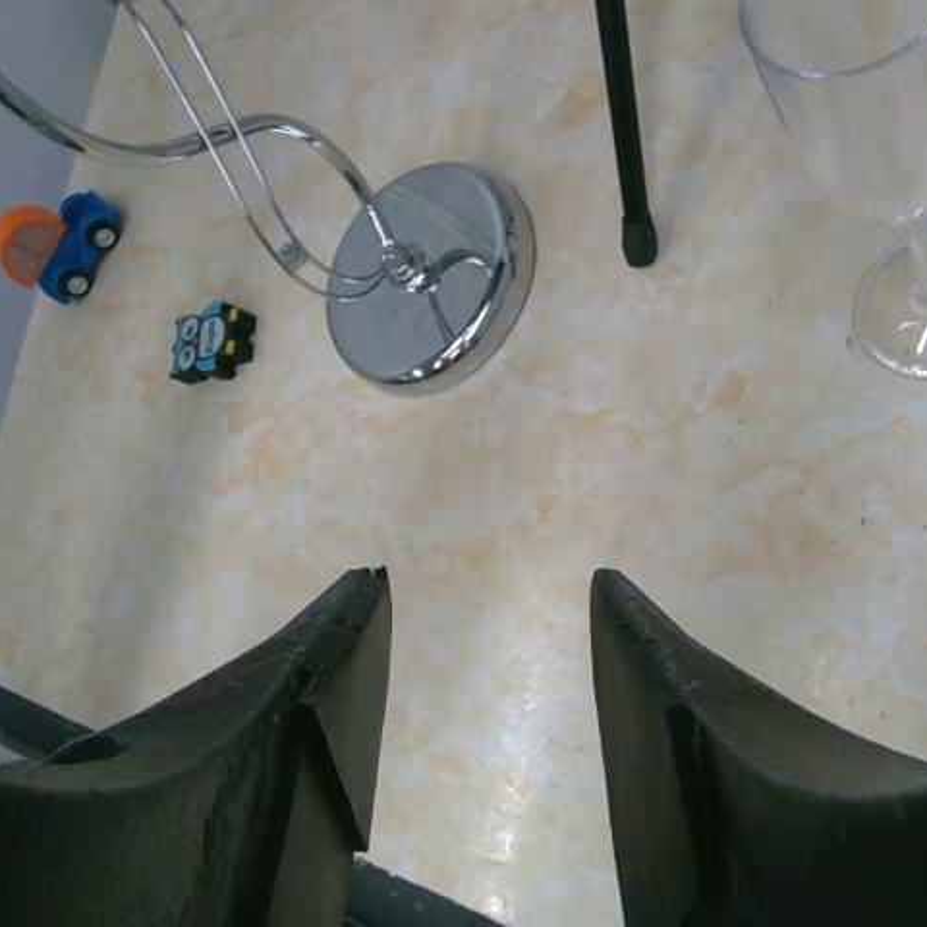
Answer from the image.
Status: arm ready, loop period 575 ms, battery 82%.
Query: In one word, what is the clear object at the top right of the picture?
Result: Glass
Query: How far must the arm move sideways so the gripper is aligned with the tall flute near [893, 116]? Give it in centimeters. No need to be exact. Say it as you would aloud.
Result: right: ten centimetres
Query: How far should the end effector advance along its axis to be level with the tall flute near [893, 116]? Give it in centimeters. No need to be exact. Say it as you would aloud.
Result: eleven centimetres
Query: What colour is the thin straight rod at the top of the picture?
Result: The thin straight rod is black.
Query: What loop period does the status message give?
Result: The loop period is 575 ms.
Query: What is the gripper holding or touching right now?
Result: Nothing, it is empty
